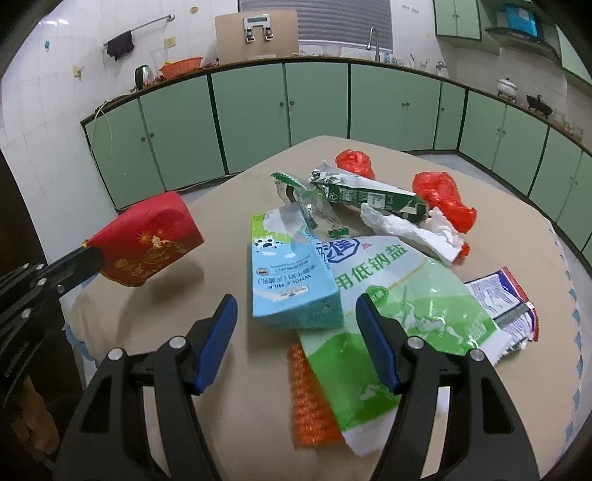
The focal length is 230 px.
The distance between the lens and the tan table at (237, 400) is 4.7 inches.
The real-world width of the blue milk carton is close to 2.0 inches.
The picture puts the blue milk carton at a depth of 5.3 inches.
